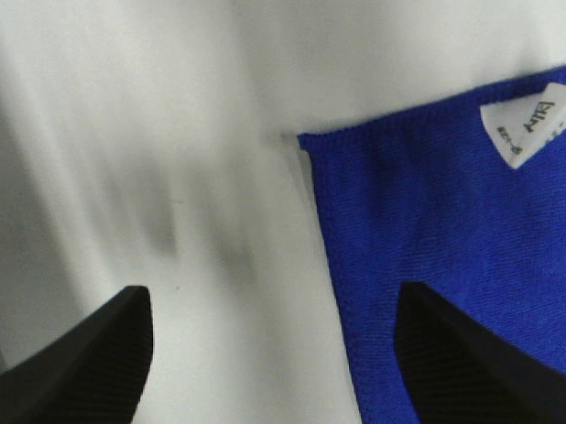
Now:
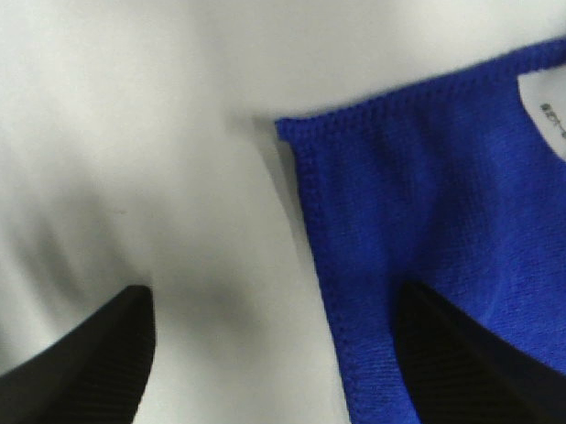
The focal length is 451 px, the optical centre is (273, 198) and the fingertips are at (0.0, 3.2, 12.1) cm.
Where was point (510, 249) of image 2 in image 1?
[480, 241]
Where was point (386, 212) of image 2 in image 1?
[381, 208]
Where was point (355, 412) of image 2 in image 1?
[356, 374]
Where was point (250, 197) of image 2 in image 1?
[276, 193]
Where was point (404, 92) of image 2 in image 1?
[393, 117]
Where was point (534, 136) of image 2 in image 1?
[494, 152]
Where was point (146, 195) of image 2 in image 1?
[198, 190]
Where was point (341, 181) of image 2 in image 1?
[346, 183]
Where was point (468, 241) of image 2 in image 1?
[445, 231]
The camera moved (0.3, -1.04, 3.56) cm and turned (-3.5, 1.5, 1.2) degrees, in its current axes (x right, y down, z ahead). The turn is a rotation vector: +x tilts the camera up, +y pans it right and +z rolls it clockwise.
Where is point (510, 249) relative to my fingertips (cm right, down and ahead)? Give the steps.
Same point in image 1: (480, 241)
Lens distortion: small
With the camera's turn undone = (480, 241) rotated by (3.5, -1.5, -1.2) degrees = (466, 209)
Parallax in x = 466 − 510 = -44 px
Pixels from centre = 466 − 273 = 193 px
Depth = (focal length × move right − pixels from centre × move ahead) ÷ parallax = (451 × 0.3 − 193 × 3.56) ÷ (-44) = (135.3 − 687.08) ÷ (-44) = -551.78 ÷ (-44) = 12.5 cm
Right of the camera = (x − centre x) × depth ÷ focal length = (510 − 273) × 12.5 ÷ 451 = 6.6 cm
Down from the camera = (y − centre y) × depth ÷ focal length = (249 − 198) × 12.5 ÷ 451 = 1.4 cm
From the fingertips = (right, down, depth) − fingertips = (6.6, 1.4, 12.5) − (0.0, 3.2, 12.1) = (6.6, -1.8, 0.4) cm
If I closed now, would that point be between the fingertips? no
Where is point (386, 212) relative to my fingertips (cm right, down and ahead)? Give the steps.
Same point in image 1: (381, 208)
Lens distortion: small
With the camera's turn undone = (381, 208) rotated by (3.5, -1.5, -1.2) degrees = (369, 178)
Parallax in y = 178 − 212 = -34 px
Pixels from centre = 178 − 198 = -20 px
Depth = (focal length × move down − pixels from centre × move ahead) ÷ parallax = (451 × (-1.04) − (-20) × 3.56) ÷ (-34) = (-469.04 − (-71.2)) ÷ (-34) = -397.84 ÷ (-34) = 11.7 cm
Right of the camera = (x − centre x) × depth ÷ focal length = (386 − 273) × 11.7 ÷ 451 = 2.9 cm
Down from the camera = (y − centre y) × depth ÷ focal length = (212 − 198) × 11.7 ÷ 451 = 0.4 cm
From the fingertips = (right, down, depth) − fingertips = (2.9, 0.4, 11.7) − (0.0, 3.2, 12.1) = (2.9, -2.8, -0.4) cm
If I closed now, would that point be between the fingertips? no
